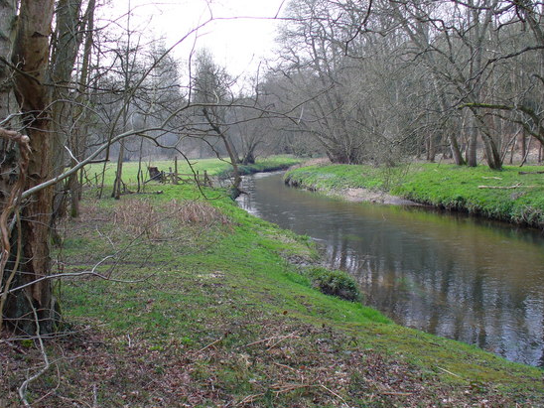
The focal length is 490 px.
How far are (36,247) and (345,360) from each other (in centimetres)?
342

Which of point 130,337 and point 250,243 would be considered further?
point 250,243

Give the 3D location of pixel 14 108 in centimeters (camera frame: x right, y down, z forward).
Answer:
(-310, -115, 584)

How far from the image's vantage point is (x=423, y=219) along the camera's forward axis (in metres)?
20.4

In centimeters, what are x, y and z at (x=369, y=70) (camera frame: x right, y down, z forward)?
(434, -590, 2184)

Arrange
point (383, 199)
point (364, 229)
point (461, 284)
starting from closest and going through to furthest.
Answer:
point (461, 284), point (364, 229), point (383, 199)

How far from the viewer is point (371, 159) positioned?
2885 centimetres

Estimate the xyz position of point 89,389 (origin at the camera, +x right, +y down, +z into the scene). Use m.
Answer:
(-1.46, 1.49, 3.90)

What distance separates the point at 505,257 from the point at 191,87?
12.7 m

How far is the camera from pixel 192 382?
4439 millimetres

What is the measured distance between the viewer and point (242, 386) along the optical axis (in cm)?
452

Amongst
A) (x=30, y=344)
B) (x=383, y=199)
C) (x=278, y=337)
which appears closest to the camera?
(x=30, y=344)

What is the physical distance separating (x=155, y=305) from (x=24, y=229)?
2362mm

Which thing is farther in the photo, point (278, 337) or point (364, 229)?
point (364, 229)

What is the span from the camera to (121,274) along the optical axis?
7506mm

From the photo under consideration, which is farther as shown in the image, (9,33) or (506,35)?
(506,35)

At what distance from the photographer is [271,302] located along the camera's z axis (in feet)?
25.6

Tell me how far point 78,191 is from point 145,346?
34.1 feet

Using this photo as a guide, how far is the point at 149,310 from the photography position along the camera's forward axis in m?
6.10

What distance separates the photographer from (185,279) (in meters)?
8.09

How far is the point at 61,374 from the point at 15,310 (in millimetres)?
922

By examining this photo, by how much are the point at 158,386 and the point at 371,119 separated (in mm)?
26843

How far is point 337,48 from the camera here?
103 ft
